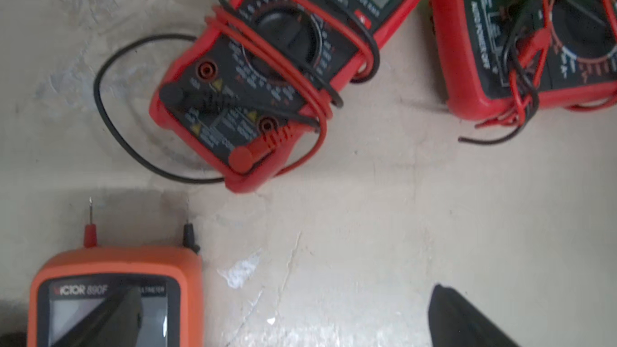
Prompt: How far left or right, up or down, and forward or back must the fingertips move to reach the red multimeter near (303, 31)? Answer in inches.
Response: Right 0.3 inches, then up 2.4 inches, then forward 3.7 inches.

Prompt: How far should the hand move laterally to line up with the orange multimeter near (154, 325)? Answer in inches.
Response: Left 2.5 inches.

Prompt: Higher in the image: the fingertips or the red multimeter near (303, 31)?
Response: The red multimeter near (303, 31).

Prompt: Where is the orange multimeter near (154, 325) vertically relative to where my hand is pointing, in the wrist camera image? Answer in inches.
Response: Down 2.2 inches.

